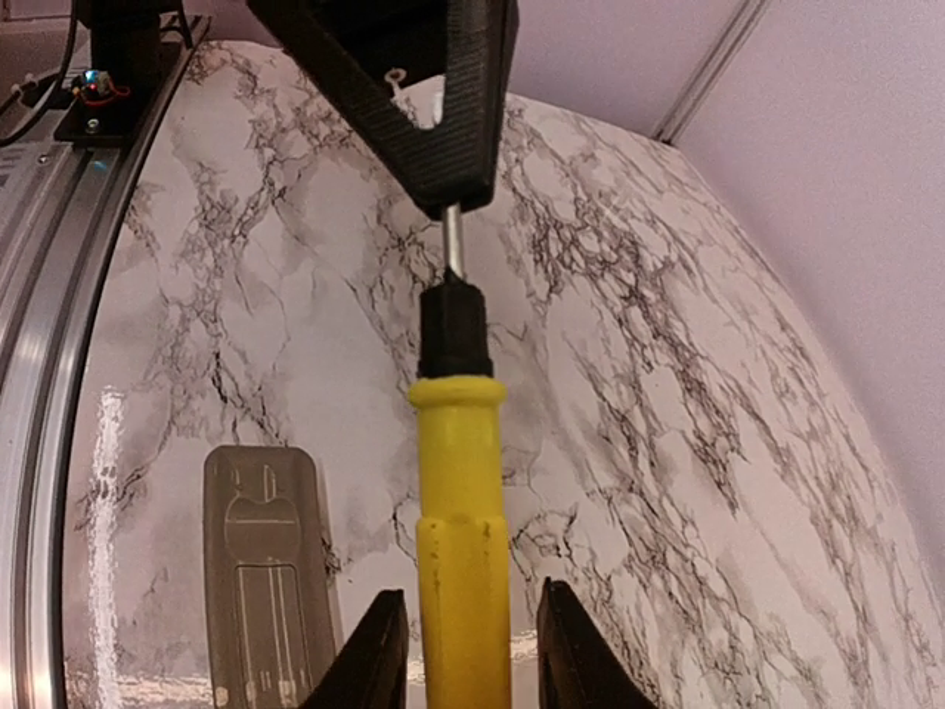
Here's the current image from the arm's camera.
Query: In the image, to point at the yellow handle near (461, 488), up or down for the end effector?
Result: up
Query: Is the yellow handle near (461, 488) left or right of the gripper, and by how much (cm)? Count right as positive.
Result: -0.2
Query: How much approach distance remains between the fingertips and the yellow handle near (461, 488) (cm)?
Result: 0.6
